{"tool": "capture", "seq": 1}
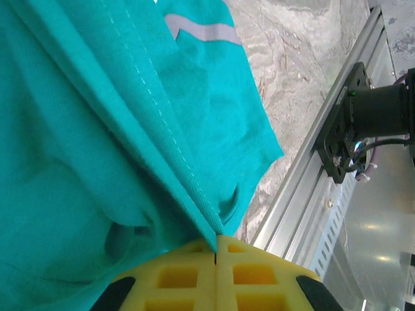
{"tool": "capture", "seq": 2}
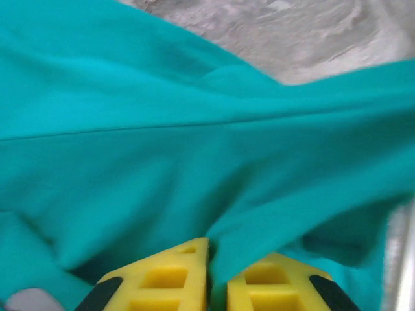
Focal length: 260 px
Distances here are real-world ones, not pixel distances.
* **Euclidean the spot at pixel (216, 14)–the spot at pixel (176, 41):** 7 cm.
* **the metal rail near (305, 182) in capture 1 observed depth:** 26 cm.
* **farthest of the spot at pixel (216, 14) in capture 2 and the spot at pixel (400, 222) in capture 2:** The spot at pixel (216, 14) in capture 2.
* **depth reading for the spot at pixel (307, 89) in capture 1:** 27 cm.
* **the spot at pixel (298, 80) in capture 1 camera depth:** 26 cm.
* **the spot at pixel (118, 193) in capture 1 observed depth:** 10 cm.
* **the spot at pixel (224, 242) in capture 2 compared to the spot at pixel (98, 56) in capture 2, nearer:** The spot at pixel (224, 242) in capture 2.
